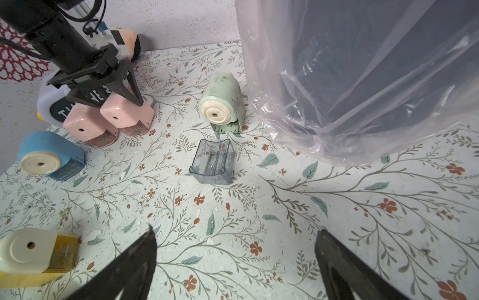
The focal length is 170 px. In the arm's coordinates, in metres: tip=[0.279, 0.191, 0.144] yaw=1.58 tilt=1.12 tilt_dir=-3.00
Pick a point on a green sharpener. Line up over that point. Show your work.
Green sharpener: at (222, 103)
Spot straight below the gripper: (268, 262)
Error right in the picture ≈ -0.037 m
Error up in the picture ≈ 0.175 m
Picture right, in the arm's axes = (cos(yaw), sin(yaw)) = (cos(1.58), sin(1.58)) = (-0.009, 1.000)
Picture up, in the arm's axes = (-sin(yaw), cos(yaw)) = (-1.000, -0.009)
Move = error right × picture right + error up × picture up = -0.037 × (-0.009, 1.000) + 0.175 × (-1.000, -0.009) = (-0.175, -0.039) m
Goal = tip + move = (0.279, 0.191) + (-0.175, -0.039) = (0.104, 0.152) m
Length of the move = √((-0.175)² + (-0.039)²) = 0.179 m
Lined up before the move (within 0.02 m)? 0.179 ≥ 0.02, so no
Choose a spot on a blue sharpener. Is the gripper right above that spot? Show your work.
Blue sharpener: at (51, 156)
Spot straight below the gripper: (268, 262)
Error right in the picture ≈ -0.376 m
Error up in the picture ≈ 0.153 m
Picture right, in the arm's axes = (cos(yaw), sin(yaw)) = (cos(1.58), sin(1.58)) = (-0.009, 1.000)
Picture up, in the arm's axes = (-sin(yaw), cos(yaw)) = (-1.000, -0.009)
Move = error right × picture right + error up × picture up = -0.376 × (-0.009, 1.000) + 0.153 × (-1.000, -0.009) = (-0.150, -0.377) m
Goal = tip + move = (0.279, 0.191) + (-0.150, -0.377) = (0.129, -0.186) m
Length of the move = √((-0.150)² + (-0.377)²) = 0.406 m
Lined up (within 0.02 m)? 0.406 ≥ 0.02, so no
